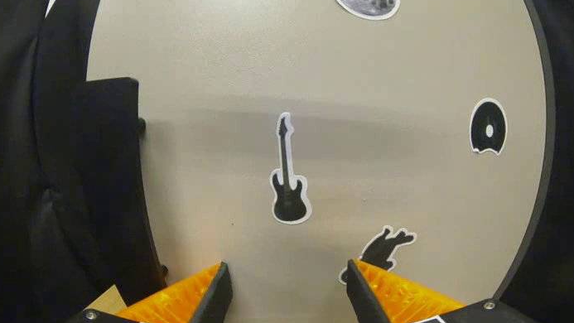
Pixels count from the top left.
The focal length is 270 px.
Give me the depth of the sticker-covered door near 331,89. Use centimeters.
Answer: approx. 15.5 centimeters
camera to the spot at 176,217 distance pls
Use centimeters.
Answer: approx. 15.2 centimeters
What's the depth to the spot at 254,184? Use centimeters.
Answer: approx. 15.6 centimeters
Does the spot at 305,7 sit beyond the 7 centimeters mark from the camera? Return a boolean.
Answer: true
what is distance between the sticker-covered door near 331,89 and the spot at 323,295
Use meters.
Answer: approx. 0.165 meters
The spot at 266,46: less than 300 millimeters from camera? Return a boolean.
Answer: true
